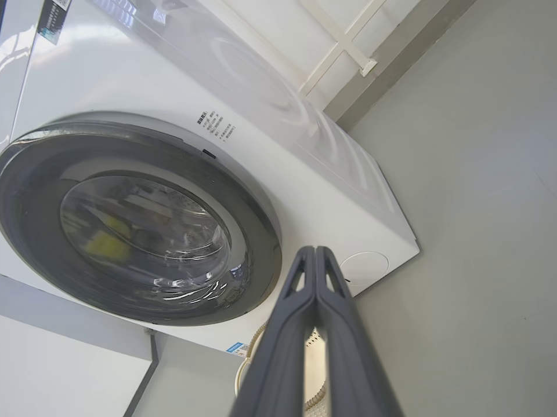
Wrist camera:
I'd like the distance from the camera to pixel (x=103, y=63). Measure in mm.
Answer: That's 353 mm.
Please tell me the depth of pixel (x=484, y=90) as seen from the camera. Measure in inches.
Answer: 25.8 in or so.
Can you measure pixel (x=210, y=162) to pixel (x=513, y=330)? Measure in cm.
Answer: Around 47.7 cm.
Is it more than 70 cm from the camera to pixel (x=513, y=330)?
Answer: No
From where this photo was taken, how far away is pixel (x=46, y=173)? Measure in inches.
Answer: Around 16.4 in.
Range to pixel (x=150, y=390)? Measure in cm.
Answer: About 146.7 cm from the camera.
